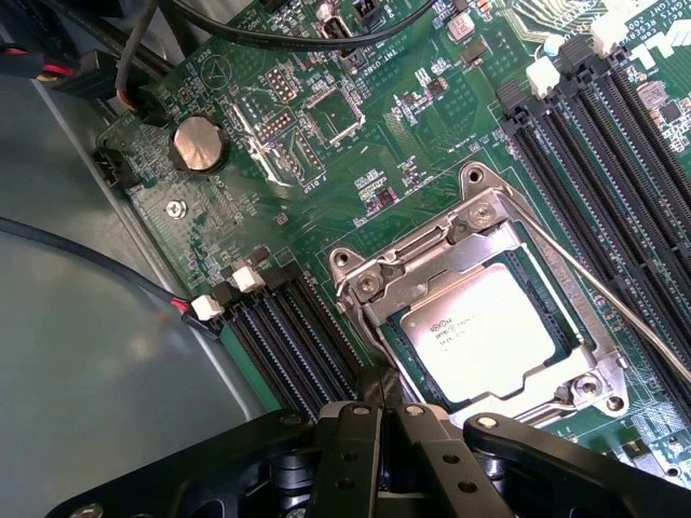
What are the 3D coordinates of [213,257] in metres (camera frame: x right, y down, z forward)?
(-0.053, -0.003, 0.171)

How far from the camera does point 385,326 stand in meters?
0.16

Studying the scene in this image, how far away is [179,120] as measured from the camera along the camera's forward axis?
0.539 feet

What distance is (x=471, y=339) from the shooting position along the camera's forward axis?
14.8 centimetres

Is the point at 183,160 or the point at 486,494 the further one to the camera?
the point at 183,160

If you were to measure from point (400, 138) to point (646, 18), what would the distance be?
8.2 cm

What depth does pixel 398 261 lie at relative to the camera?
15.1 cm

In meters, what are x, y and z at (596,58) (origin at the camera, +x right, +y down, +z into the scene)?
(0.073, -0.059, 0.121)

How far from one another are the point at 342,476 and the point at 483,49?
0.14m

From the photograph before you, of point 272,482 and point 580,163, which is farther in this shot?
point 580,163

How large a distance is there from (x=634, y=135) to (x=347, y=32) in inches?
3.82

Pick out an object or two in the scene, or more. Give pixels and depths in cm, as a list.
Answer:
- green motherboard [357,141]: 15.3 cm
- metal-framed socket [473,220]: 14.3 cm
- coin battery [199,144]: 16.0 cm
- cpu [489,326]: 14.6 cm

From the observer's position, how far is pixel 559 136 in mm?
137

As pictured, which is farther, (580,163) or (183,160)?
(183,160)

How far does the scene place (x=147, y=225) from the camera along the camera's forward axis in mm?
175

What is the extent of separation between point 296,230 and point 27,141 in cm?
9.8

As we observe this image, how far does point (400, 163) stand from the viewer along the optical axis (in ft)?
0.50

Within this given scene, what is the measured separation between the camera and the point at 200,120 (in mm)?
159
